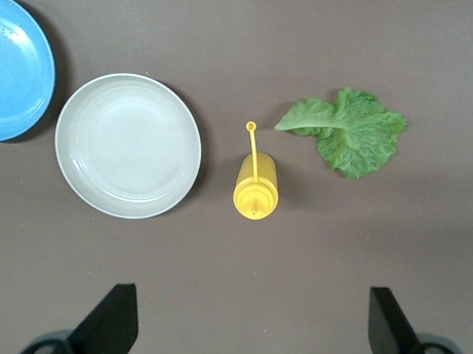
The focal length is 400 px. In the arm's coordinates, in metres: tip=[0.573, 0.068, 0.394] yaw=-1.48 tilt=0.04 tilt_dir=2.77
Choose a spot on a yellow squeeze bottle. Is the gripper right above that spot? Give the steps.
Yellow squeeze bottle: pixel (255, 190)
Spot straight below the gripper: (277, 150)
Offset right in the image ≈ -0.020 m
Offset up in the image ≈ -0.019 m
Image right, in the arm's axes = (cos(yaw), sin(yaw)) = (cos(-1.48), sin(-1.48)) = (0.091, -0.996)
Image up, in the arm's axes = (-sin(yaw), cos(yaw)) = (0.996, 0.091)
Move = offset right × image right + offset up × image up = -0.020 × (0.091, -0.996) + (-0.019) × (0.996, 0.091) = (-0.021, 0.018) m
Target = tip + move = (0.573, 0.068) + (-0.021, 0.018) = (0.552, 0.086) m
Length of the move = √((-0.021)² + 0.018²) = 0.028 m
Lined up (within 0.02 m)? 0.028 ≥ 0.02, so no
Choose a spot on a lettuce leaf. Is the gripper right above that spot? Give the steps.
Lettuce leaf: pixel (356, 131)
Spot straight below the gripper: (277, 150)
Offset right in the image ≈ 0.106 m
Offset up in the image ≈ 0.026 m
Image right, in the arm's axes = (cos(yaw), sin(yaw)) = (cos(-1.48), sin(-1.48)) = (0.091, -0.996)
Image up, in the arm's axes = (-sin(yaw), cos(yaw)) = (0.996, 0.091)
Move = offset right × image right + offset up × image up = 0.106 × (0.091, -0.996) + 0.026 × (0.996, 0.091) = (0.036, -0.103) m
Target = tip + move = (0.573, 0.068) + (0.036, -0.103) = (0.609, -0.035) m
Length of the move = √(0.036² + (-0.103)²) = 0.109 m
Lined up (within 0.02 m)? 0.109 ≥ 0.02, so no
